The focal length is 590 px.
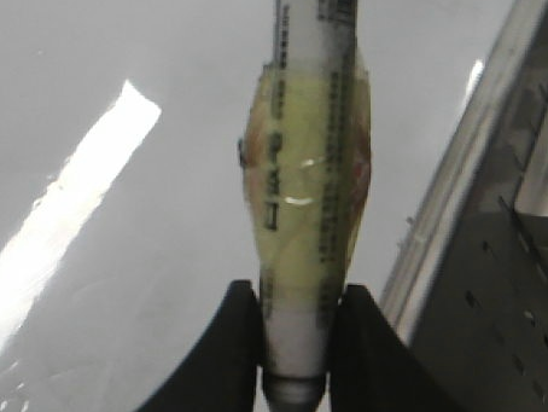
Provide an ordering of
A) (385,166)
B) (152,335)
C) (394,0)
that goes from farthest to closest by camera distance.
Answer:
(394,0), (385,166), (152,335)

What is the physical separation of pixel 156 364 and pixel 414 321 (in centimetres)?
10.6

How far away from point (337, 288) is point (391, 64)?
0.762 ft

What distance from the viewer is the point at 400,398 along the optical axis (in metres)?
0.078

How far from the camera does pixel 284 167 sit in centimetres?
10.7

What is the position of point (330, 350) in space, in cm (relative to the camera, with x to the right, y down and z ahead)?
(1.1, 2.7, 11.4)

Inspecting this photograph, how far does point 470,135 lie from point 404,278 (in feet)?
0.288

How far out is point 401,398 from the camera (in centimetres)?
7.8

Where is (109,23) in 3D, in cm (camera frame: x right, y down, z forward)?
(-8.5, -9.4, 30.7)

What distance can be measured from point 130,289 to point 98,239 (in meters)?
0.026

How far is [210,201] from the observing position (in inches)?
10.70

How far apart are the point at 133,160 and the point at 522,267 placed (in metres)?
0.311

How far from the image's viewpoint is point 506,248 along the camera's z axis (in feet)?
1.404

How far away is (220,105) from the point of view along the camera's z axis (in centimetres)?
29.4

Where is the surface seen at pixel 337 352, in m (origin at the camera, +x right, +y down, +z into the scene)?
(0.011, 0.025, 0.103)

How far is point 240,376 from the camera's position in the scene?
8.3 centimetres

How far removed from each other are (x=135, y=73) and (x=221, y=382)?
9.52 inches

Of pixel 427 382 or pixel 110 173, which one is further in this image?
pixel 110 173

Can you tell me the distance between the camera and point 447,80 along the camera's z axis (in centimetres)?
31.7

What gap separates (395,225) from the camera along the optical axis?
27.5 cm

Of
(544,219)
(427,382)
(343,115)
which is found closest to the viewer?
(427,382)

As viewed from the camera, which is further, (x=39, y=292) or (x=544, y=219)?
(x=544, y=219)
